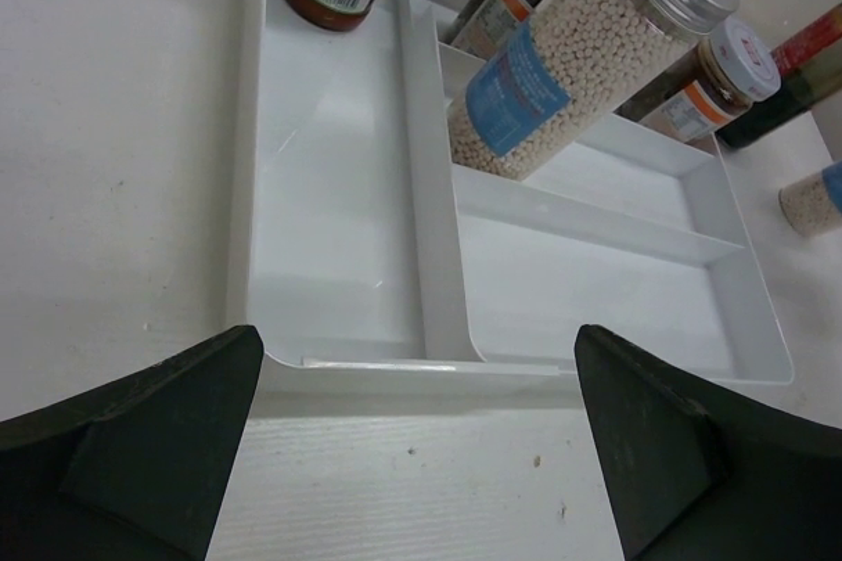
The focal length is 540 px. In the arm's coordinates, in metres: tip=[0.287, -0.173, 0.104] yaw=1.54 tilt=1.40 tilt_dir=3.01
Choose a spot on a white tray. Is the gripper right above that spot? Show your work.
White tray: pixel (623, 236)
Going straight down, the gripper lands at: (304, 410)
Offset right in the picture ≈ 0.194 m
Offset up in the picture ≈ 0.135 m
Picture right, in the arm's axes = (cos(yaw), sin(yaw)) = (cos(1.54), sin(1.54)) = (0.031, 1.000)
Picture up, in the arm's axes = (-sin(yaw), cos(yaw)) = (-1.000, 0.031)
Move = offset right × picture right + offset up × picture up = 0.194 × (0.031, 1.000) + 0.135 × (-1.000, 0.031) = (-0.129, 0.198) m
New position = tip + move = (0.287, -0.173) + (-0.129, 0.198) = (0.158, 0.025) m
Distance to move = √((-0.129)² + 0.198²) = 0.236 m
Lined up (within 0.02 m)? 0.236 ≥ 0.02, so no
